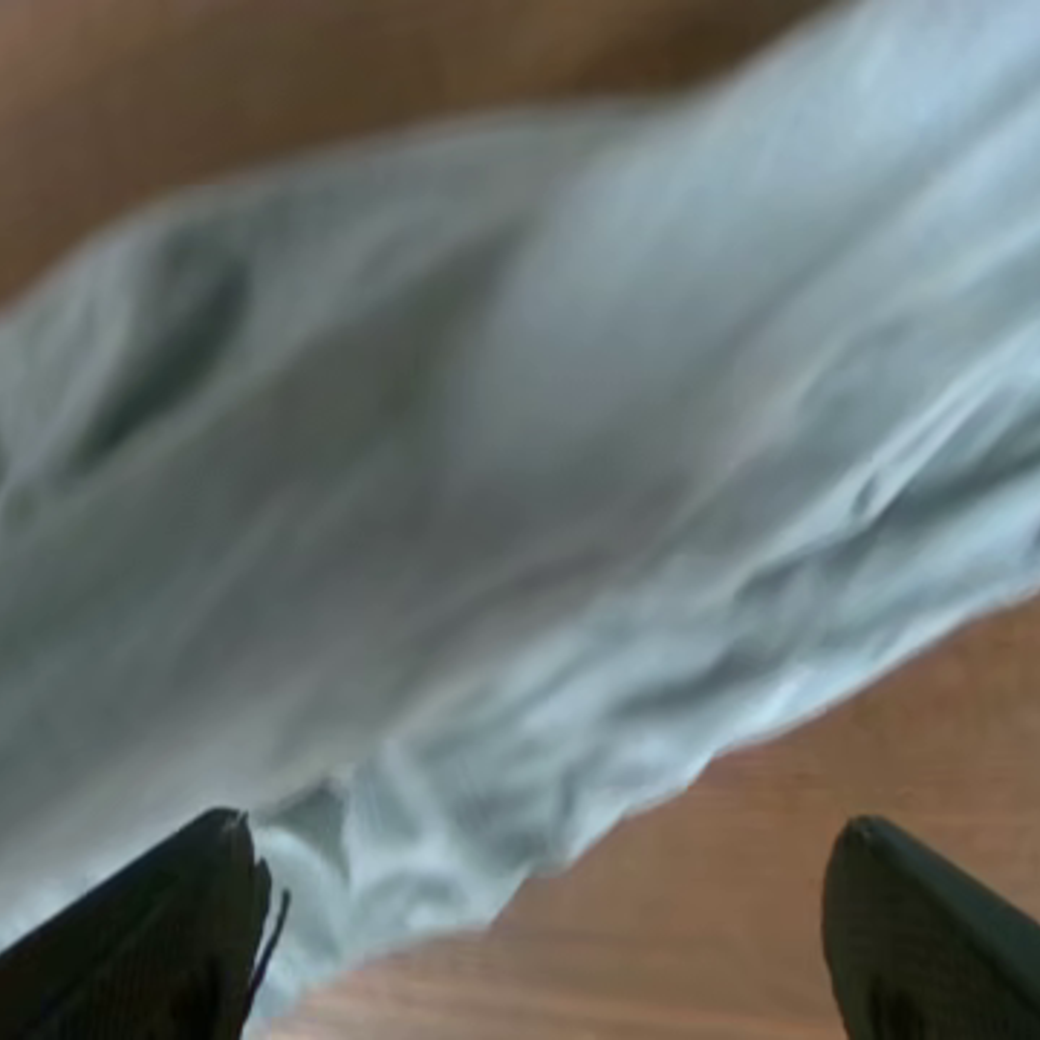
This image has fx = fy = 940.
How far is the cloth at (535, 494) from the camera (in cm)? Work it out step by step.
Real size: about 14.8 cm
Edges: (364, 151), (682, 787)
Apparent size = sqrt((682 - 364)^2 + (787 - 151)^2) = 711 px
Distance = focal length * real size / apparent size = 940 * 14.8 / 711 = 19.6 cm
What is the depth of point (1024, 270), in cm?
15.3
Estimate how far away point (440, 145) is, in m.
0.195
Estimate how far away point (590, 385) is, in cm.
17.9
